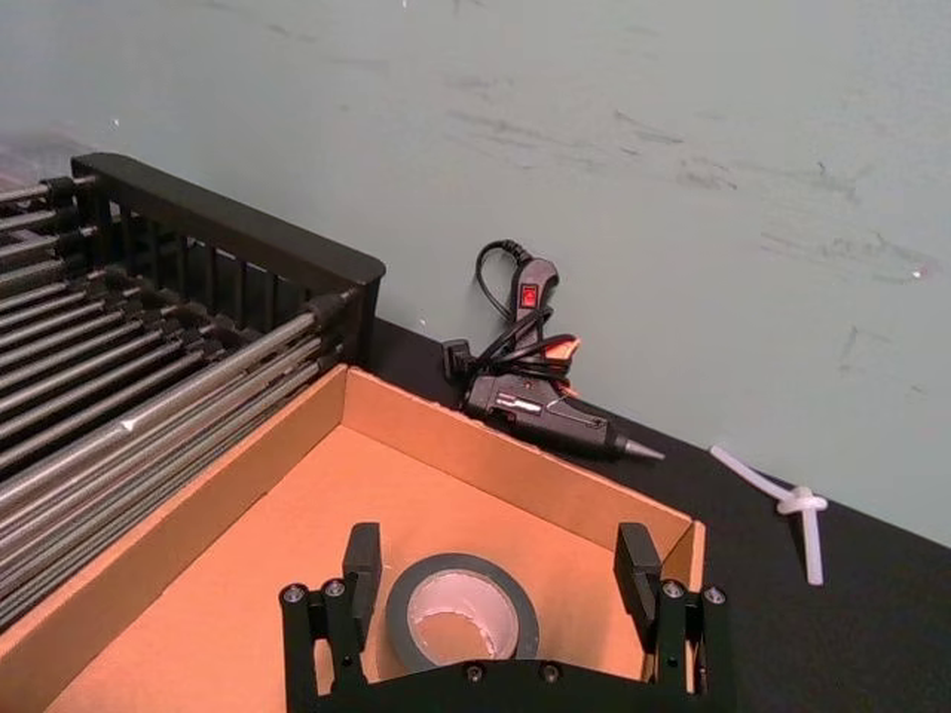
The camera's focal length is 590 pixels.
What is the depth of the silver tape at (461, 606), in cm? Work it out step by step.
Real size ≈ 5.5 cm
Opposite edges: (387, 618), (529, 600)
Apparent size = sqrt((529 - 387)^2 + (618 - 600)^2) = 143 px
Depth = focal length * real size / apparent size = 590 * 5.5 / 143 = 22.7 cm
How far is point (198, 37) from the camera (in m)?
0.403
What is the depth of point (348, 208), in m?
0.413
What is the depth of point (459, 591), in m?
0.239
